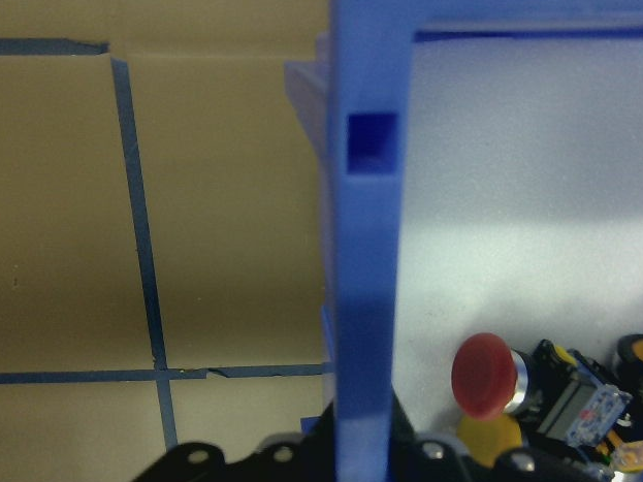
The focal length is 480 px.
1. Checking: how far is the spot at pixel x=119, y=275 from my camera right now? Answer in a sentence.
The range from the camera to the spot at pixel x=119, y=275 is 35 cm.
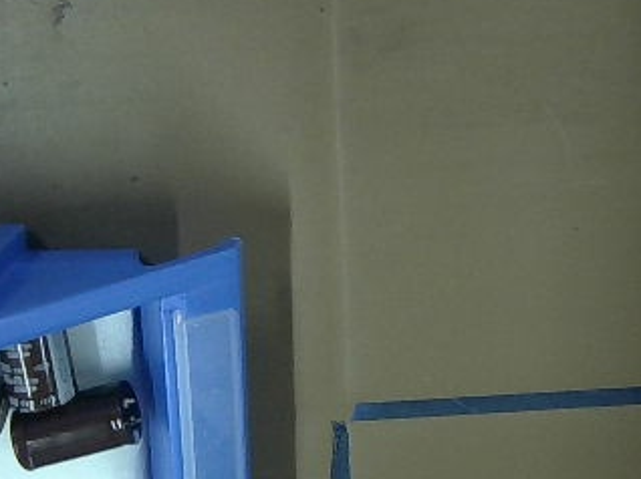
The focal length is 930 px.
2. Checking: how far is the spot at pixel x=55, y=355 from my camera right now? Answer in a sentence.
The range from the camera to the spot at pixel x=55, y=355 is 42 cm.
